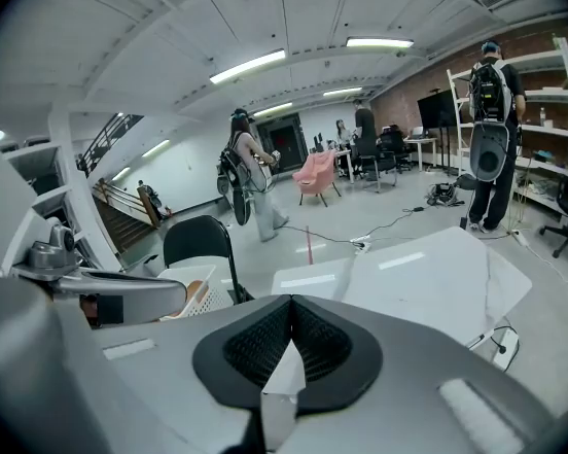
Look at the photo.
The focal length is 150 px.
Q: Of the two, pixel column 167, row 152 and pixel column 313, row 223, which one is farther back?
A: pixel column 167, row 152
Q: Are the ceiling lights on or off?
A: The ceiling lights are on.
Q: checking depth order, pixel column 346, row 97 or pixel column 342, row 153 nearer the camera?
A: pixel column 342, row 153
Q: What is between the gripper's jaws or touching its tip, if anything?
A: A small white piece, possibly paper
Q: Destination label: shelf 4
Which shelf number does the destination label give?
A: The label gives shelf number 4.
Q: dist pixel column 398, row 253 to the table near column 427, row 280? In m, please. Roughly is fine. Leave out the unit.
A: 0.2
Q: Could you estimate how far the table near column 427, row 280 is from the camera? In m, please. Roughly is fine. Leave out the unit.
A: 0.4
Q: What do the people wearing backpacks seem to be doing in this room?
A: Testing or using wearable equipment
